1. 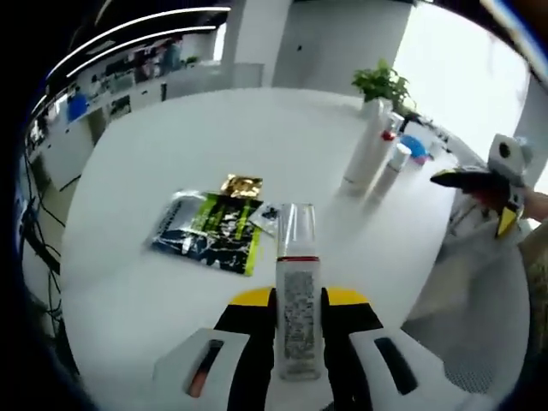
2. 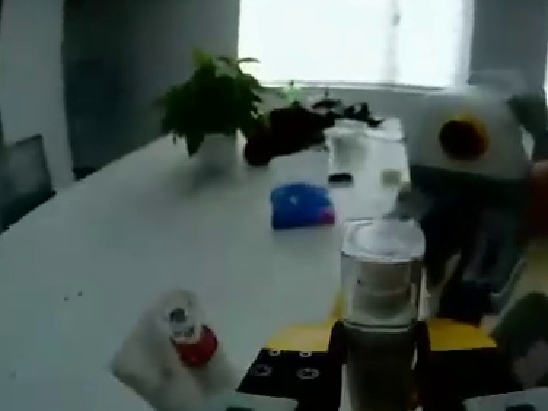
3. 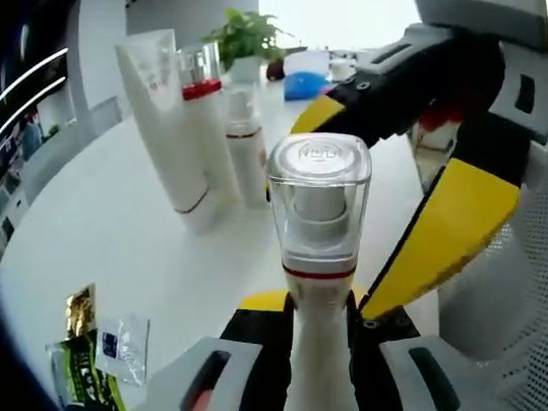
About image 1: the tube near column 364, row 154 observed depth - 0.265 metres
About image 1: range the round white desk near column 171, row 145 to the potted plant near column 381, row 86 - 0.988 metres
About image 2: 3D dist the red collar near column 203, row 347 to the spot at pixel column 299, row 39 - 2.214 metres
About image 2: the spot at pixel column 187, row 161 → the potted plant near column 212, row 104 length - 0.305 metres
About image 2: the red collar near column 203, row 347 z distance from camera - 0.233 metres
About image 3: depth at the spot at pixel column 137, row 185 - 0.305 metres
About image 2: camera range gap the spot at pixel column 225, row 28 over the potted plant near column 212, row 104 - 1.234 metres
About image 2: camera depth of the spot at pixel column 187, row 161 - 1.105 metres
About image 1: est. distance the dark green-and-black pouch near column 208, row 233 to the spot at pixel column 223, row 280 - 0.070 metres
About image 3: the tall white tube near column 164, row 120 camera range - 0.136 metres
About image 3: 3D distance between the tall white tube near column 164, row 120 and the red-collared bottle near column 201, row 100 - 0.041 metres
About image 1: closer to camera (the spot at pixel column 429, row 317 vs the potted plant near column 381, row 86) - the spot at pixel column 429, row 317
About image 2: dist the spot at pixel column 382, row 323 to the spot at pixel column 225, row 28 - 2.475 metres
